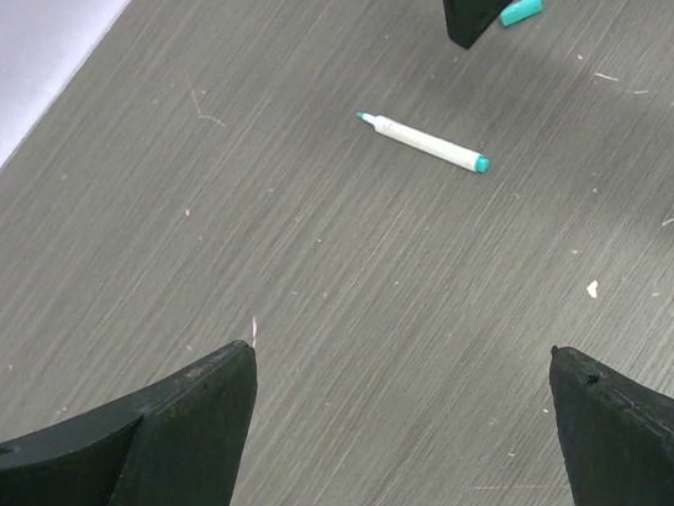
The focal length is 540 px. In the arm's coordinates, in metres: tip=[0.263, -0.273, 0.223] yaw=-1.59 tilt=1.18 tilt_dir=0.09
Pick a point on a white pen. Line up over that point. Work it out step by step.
White pen: at (421, 141)
Spot straight below the gripper: (492, 409)
Gap right in the picture: about -0.041 m
Gap up in the picture: about 0.192 m
Picture right, in the arm's axes = (cos(yaw), sin(yaw)) = (cos(-1.59), sin(-1.59)) = (-0.019, -1.000)
Picture up, in the arm's axes = (-sin(yaw), cos(yaw)) = (1.000, -0.019)
Move = gap right * picture right + gap up * picture up = -0.041 * (-0.019, -1.000) + 0.192 * (1.000, -0.019) = (0.193, 0.037) m
Goal = tip + move = (0.263, -0.273) + (0.193, 0.037) = (0.456, -0.236) m
Distance to move = sqrt(0.193^2 + 0.037^2) = 0.197 m
Lined up already (within 0.02 m)? 0.197 >= 0.02, so no
